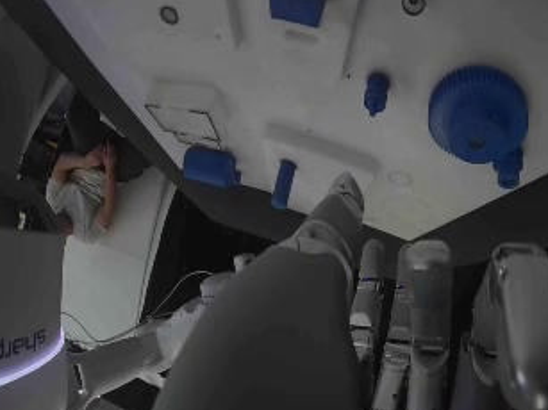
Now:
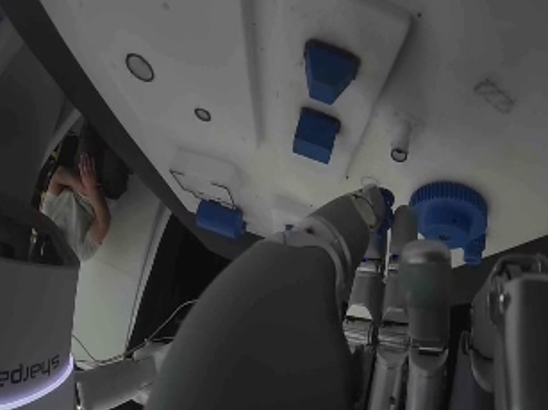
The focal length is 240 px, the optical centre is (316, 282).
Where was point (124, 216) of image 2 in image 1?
[130, 198]
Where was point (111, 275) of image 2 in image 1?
[118, 258]
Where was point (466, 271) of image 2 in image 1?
[495, 210]
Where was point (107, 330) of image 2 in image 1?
[117, 314]
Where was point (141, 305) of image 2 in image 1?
[150, 286]
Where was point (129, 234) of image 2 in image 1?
[134, 216]
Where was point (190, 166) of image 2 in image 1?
[166, 97]
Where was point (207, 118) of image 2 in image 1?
[175, 19]
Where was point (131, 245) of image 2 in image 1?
[137, 226]
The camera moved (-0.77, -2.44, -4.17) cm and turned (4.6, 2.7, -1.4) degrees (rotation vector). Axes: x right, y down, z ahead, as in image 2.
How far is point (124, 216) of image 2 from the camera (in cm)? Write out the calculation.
Same point in image 1: (130, 198)
Lens distortion: too large to triangulate
Estimated depth: about 148.9 cm
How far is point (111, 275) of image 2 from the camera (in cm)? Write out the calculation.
Same point in image 1: (118, 258)
Lens distortion: too large to triangulate
Estimated depth: about 145.9 cm
